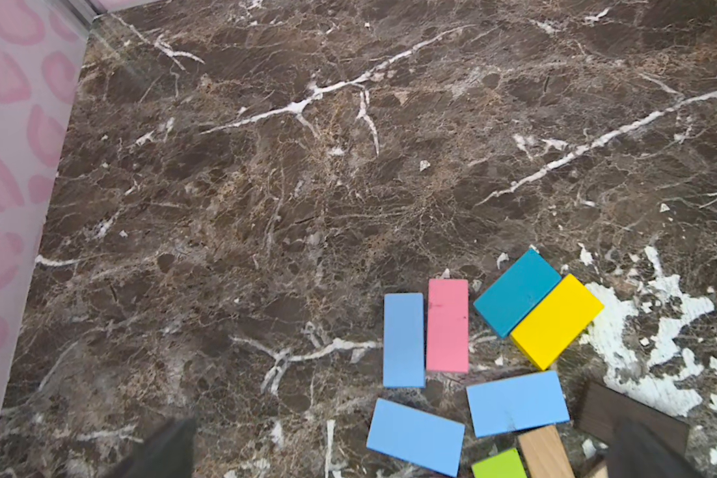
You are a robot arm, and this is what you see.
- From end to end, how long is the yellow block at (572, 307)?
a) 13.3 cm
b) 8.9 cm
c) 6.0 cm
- c
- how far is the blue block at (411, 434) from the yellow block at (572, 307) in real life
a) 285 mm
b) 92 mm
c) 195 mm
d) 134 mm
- d
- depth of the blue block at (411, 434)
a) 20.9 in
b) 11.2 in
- b
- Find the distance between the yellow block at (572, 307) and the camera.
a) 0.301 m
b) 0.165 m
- a
